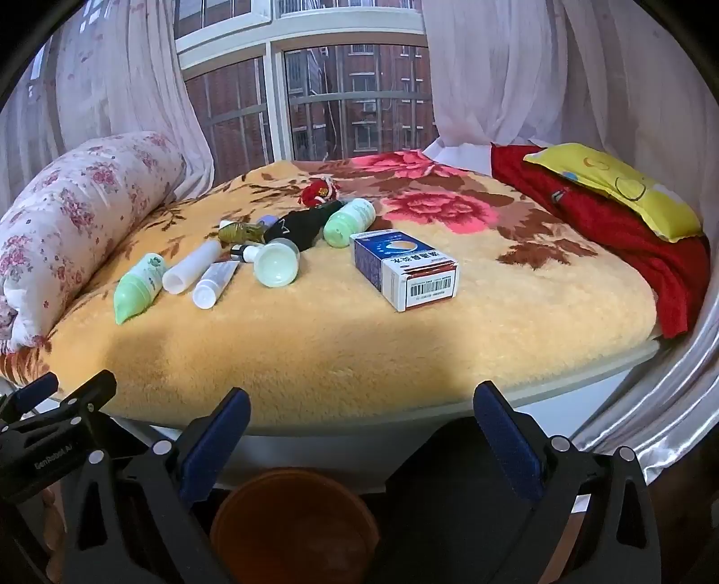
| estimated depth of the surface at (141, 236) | 43.0 centimetres |
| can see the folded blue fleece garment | No |
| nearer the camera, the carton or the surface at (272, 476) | The carton |
